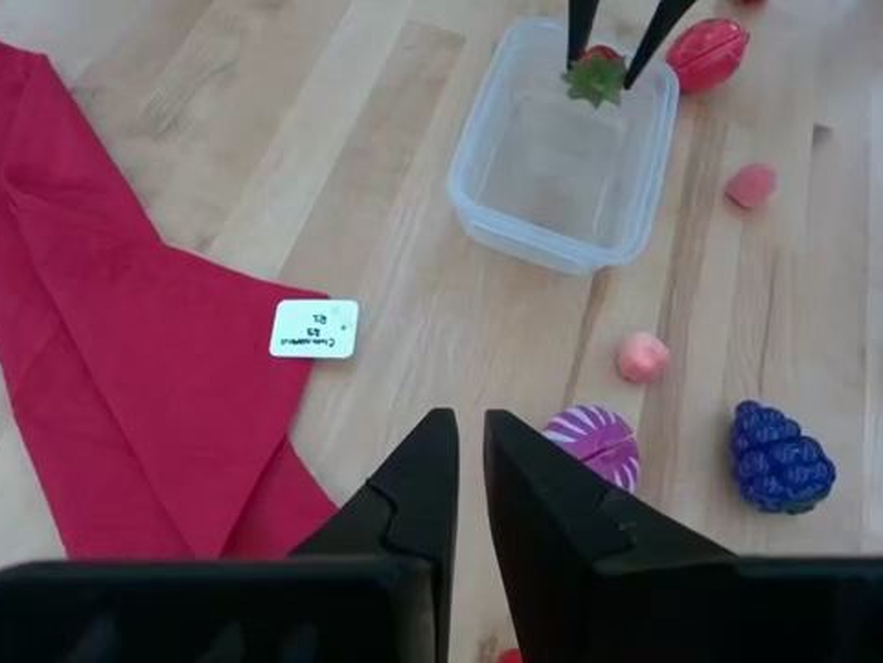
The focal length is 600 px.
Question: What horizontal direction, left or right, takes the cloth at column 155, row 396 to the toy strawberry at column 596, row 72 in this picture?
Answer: right

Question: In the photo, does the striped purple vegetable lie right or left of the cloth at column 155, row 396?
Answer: right

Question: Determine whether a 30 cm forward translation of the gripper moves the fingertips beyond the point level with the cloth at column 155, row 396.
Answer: yes

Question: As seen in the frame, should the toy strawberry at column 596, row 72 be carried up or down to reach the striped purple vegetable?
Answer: down

